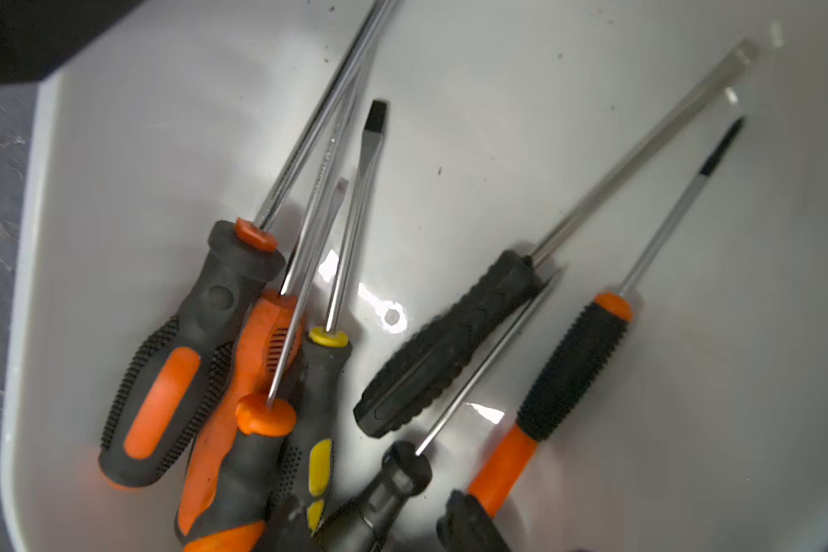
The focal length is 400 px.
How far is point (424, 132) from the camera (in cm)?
13.0
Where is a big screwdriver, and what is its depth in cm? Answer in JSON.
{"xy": [422, 368], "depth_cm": 12.6}
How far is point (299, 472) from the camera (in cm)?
13.6
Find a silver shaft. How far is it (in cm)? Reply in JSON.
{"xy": [540, 299], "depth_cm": 12.9}
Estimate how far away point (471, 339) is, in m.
0.124
